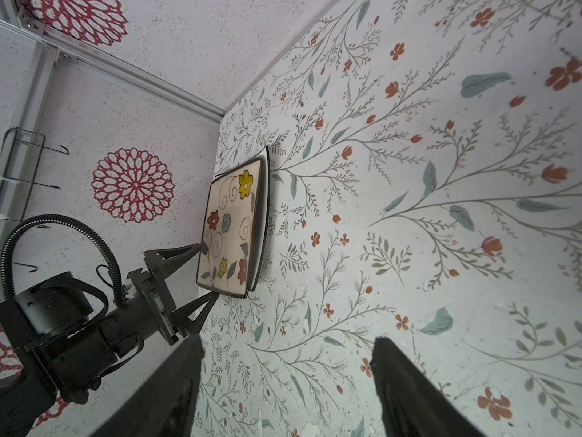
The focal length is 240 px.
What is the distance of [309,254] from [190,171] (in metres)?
0.49

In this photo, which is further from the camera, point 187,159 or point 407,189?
point 187,159

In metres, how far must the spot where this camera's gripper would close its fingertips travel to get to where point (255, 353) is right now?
0.31

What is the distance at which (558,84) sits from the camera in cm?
15.7

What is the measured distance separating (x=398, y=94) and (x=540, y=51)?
0.10m

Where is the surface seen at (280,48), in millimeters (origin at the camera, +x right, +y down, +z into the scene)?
(-22, -322, 488)

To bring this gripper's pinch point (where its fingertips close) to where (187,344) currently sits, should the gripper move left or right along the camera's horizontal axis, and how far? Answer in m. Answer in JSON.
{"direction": "left", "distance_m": 0.034}

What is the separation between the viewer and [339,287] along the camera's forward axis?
267 millimetres

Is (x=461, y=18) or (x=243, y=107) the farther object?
(x=243, y=107)

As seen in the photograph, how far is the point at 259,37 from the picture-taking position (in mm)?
470

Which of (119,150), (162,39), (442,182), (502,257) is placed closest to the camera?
(502,257)

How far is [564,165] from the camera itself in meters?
0.15

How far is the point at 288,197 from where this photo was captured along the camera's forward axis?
36.5 cm

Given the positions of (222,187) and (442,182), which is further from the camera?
(222,187)

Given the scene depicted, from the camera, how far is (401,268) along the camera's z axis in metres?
0.22

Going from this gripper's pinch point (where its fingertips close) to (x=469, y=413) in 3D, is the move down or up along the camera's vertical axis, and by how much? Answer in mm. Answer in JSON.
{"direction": "down", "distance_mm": 74}

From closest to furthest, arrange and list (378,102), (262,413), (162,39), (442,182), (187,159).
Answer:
(442,182)
(378,102)
(262,413)
(162,39)
(187,159)

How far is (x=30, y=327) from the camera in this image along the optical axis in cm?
26.6

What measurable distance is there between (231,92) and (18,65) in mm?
415

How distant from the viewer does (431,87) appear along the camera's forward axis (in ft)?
0.73

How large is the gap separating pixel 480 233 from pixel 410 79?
0.503ft

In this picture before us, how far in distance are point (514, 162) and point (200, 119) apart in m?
0.71

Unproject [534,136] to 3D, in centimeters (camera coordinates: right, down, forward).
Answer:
(16.2, -5.1, 16.3)

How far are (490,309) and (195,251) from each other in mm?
357

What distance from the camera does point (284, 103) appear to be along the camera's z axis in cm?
41.8

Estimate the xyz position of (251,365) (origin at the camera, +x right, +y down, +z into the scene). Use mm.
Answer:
(-59, 205, 369)

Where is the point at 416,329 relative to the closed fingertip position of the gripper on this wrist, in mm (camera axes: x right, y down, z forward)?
(103, 35, 105)
